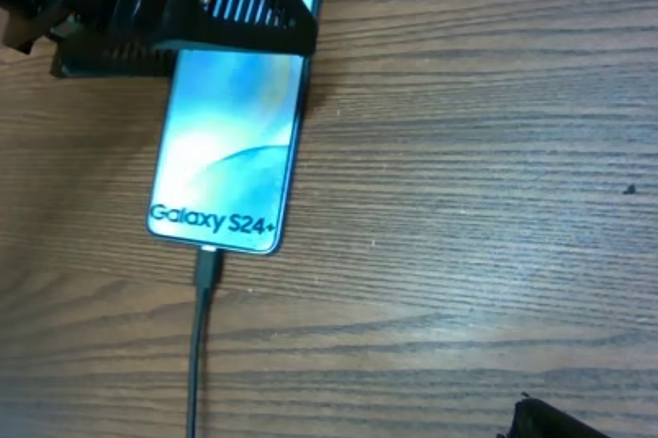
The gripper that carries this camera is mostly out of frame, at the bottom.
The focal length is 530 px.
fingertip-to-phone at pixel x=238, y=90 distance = 22.7 cm.
